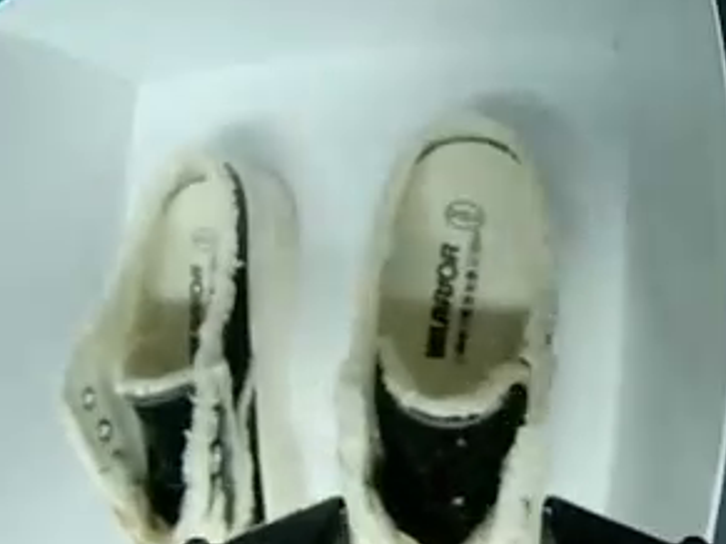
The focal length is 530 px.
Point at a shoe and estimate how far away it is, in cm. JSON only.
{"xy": [447, 368], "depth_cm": 23.7}
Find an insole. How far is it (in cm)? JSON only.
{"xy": [460, 280], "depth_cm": 23.1}
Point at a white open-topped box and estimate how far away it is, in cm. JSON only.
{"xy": [288, 28], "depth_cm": 22.7}
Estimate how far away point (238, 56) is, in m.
0.253
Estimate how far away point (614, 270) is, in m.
0.246
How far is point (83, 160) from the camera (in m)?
0.237
